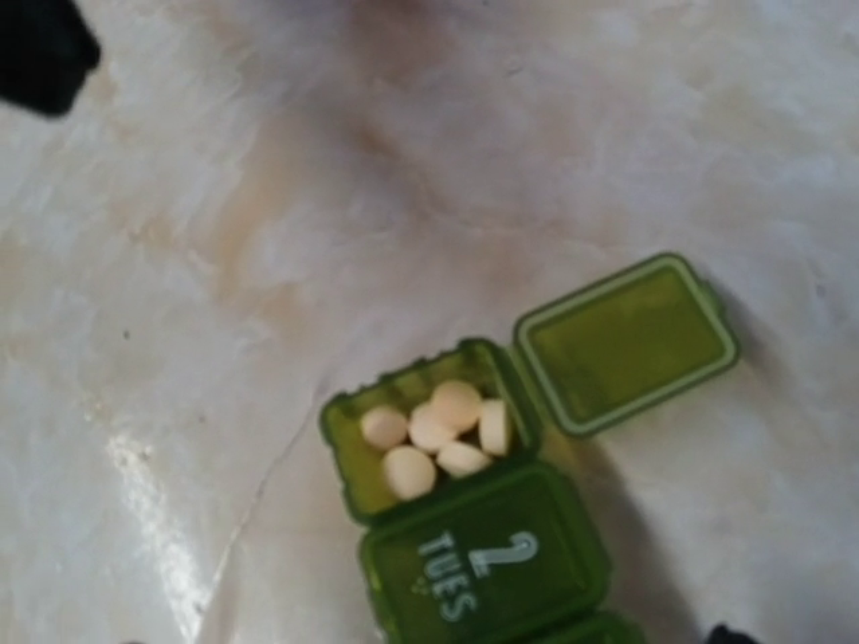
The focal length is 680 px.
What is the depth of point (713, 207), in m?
0.165
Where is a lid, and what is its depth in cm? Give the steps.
Pixel: (636, 338)
Edges: (535, 386), (715, 298)
Size in the image = sqrt((715 - 535)^2 + (386 - 298)^2) = 200 px
Real size: about 4.1 cm
Depth = focal length * real size / size in the image = 680 * 4.1 / 200 = 13.9 cm
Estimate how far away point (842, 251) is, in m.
0.152
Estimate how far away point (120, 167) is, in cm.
21.8
